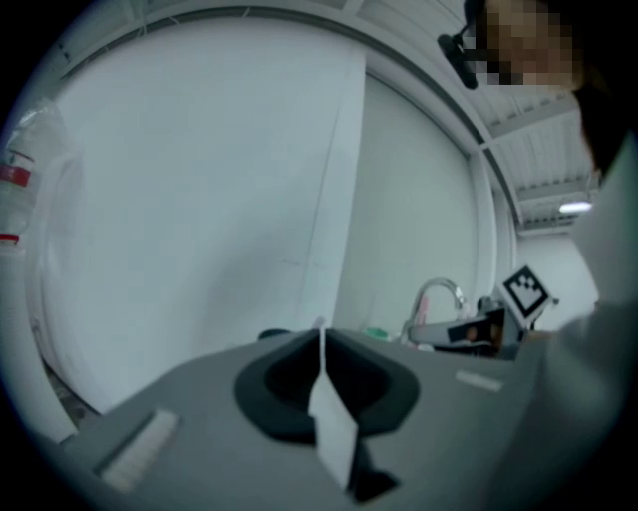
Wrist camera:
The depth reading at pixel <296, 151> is 353mm.
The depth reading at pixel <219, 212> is 296mm.
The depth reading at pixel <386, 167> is 635mm.
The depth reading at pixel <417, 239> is 682mm.
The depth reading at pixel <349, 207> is 393mm.
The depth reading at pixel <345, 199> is 391mm.
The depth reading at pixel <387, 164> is 639mm.
